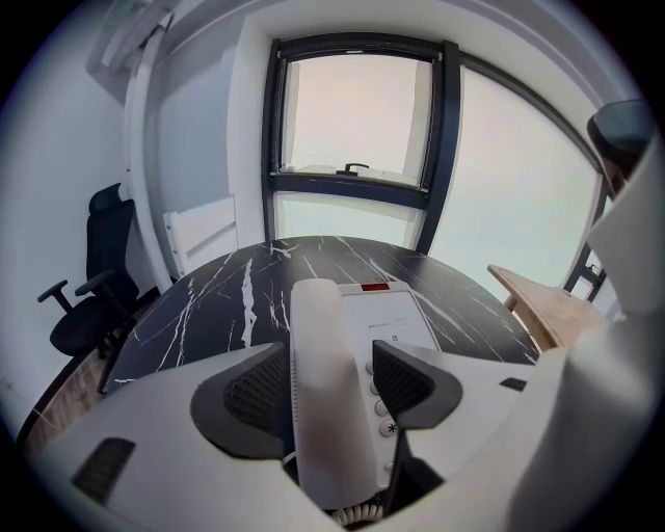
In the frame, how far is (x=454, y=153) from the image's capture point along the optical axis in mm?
505

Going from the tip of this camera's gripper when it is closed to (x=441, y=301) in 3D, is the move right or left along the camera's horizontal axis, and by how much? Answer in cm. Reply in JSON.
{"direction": "right", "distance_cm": 22.6}

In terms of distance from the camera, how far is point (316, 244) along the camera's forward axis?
49.2 cm

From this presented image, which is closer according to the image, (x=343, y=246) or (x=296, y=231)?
(x=343, y=246)

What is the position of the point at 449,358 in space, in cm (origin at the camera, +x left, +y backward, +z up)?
(-5.4, -5.5, -4.3)

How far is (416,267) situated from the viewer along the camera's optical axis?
41.0 cm

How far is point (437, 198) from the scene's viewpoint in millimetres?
627

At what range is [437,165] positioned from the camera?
1.831 ft

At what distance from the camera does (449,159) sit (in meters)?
0.527

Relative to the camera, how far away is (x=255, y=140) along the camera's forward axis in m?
0.629

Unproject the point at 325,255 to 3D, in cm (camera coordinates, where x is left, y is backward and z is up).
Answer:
(1.2, -43.3, 3.1)

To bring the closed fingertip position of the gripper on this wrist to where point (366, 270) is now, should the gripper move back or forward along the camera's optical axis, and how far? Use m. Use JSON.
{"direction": "forward", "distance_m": 0.264}

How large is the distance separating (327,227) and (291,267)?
0.635 metres

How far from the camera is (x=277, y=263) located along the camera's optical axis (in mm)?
376

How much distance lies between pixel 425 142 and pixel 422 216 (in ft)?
1.257

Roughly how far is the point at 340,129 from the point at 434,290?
877 millimetres

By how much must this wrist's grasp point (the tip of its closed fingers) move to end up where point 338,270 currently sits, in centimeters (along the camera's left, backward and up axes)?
(-1.1, -25.8, 4.3)

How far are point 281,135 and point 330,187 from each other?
0.424 m

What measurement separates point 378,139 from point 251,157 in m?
0.654

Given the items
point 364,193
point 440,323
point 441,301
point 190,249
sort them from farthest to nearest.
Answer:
point 364,193 > point 190,249 > point 441,301 > point 440,323

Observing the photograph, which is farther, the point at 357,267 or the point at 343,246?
the point at 343,246

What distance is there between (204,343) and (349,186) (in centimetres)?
83.4

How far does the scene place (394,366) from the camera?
7.0 cm

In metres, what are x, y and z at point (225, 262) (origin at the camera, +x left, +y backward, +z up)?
(0.269, -0.362, 0.010)

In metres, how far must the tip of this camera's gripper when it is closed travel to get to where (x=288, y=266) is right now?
0.283

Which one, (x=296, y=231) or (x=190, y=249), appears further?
(x=296, y=231)

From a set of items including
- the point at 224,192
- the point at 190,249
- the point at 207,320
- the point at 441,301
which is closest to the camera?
the point at 207,320
